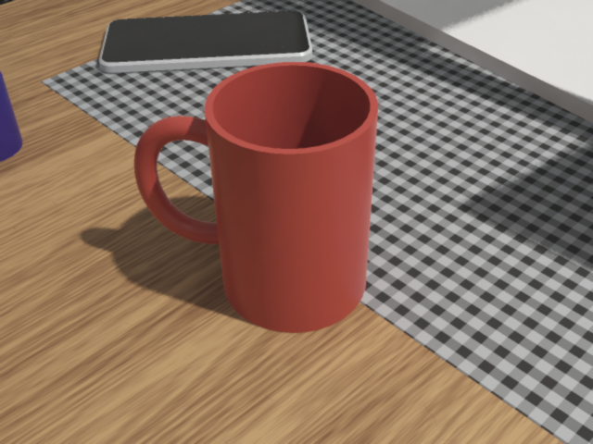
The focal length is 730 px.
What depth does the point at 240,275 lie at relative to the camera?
0.30 metres

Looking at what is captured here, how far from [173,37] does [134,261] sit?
0.22 m

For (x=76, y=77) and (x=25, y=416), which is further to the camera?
(x=76, y=77)

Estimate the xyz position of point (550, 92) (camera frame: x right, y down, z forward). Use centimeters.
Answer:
(15.7, -8.1, 45.3)

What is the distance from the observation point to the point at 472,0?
545 mm

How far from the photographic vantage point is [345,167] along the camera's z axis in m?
0.27

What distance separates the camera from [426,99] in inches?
18.12

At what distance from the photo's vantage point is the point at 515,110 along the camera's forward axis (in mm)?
449

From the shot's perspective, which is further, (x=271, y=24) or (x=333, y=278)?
(x=271, y=24)

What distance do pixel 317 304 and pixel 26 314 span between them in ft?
0.43

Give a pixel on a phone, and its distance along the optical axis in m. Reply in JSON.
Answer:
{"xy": [205, 42], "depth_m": 0.505}

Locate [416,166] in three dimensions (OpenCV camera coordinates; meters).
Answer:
(0.067, -0.031, 0.407)

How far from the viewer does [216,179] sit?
28.5 cm

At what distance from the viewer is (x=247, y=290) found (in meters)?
0.31

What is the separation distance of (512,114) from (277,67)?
0.657ft

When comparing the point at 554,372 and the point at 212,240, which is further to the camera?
the point at 212,240

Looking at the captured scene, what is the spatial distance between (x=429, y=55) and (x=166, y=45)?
18.1 centimetres

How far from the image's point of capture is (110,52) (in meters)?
0.50
